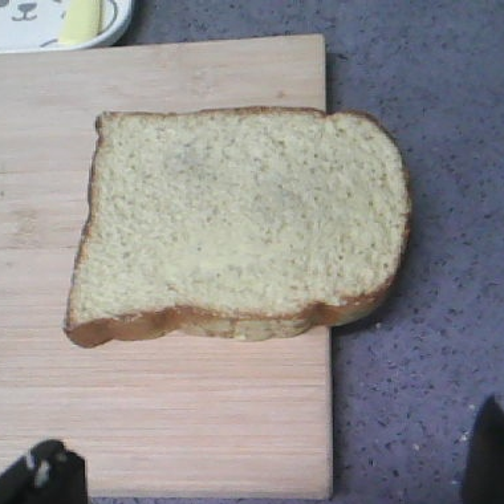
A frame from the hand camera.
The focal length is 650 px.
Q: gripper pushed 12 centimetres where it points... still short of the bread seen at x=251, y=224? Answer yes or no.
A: Yes.
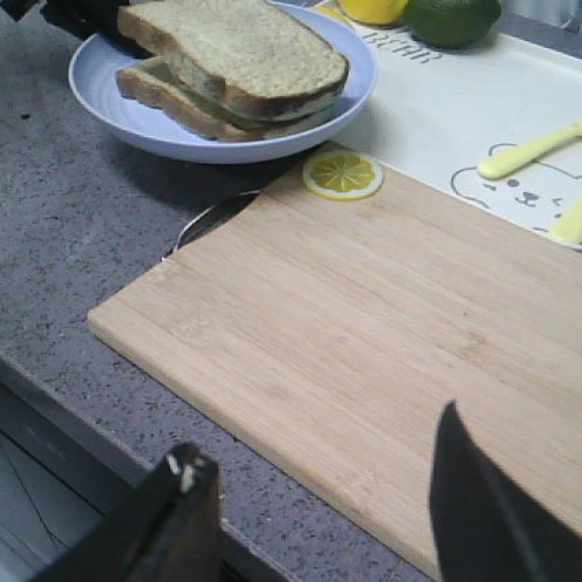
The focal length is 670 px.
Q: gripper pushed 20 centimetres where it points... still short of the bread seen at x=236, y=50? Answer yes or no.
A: Yes.
